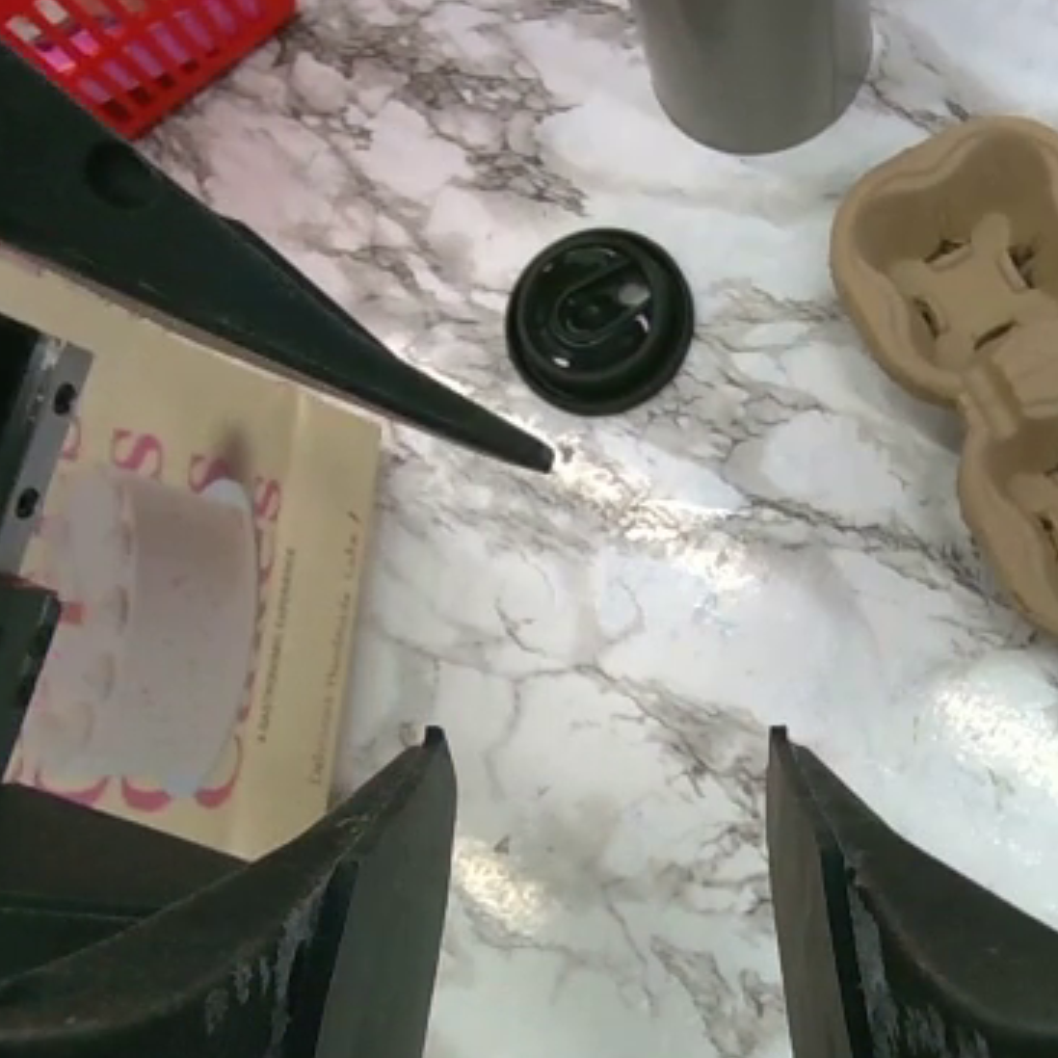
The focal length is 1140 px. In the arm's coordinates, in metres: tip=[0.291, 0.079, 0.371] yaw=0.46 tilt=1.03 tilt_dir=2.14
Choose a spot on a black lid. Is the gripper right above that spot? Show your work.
Black lid: pixel (599, 310)
Going straight down, the gripper lands at: (793, 781)
Offset right in the image: about -0.081 m
Offset up in the image: about 0.217 m
Image right, in the arm's axes = (cos(yaw), sin(yaw)) = (cos(0.46), sin(0.46)) = (0.896, 0.444)
Image up, in the arm's axes = (-sin(yaw), cos(yaw)) = (-0.444, 0.896)
Move = offset right * image right + offset up * image up = -0.081 * (0.896, 0.444) + 0.217 * (-0.444, 0.896) = (-0.169, 0.158) m
Target = tip + move = (0.291, 0.079) + (-0.169, 0.158) = (0.122, 0.237) m
Distance to move = sqrt((-0.169)^2 + 0.158^2) = 0.231 m
Lined up (within 0.02 m)? 0.231 >= 0.02, so no
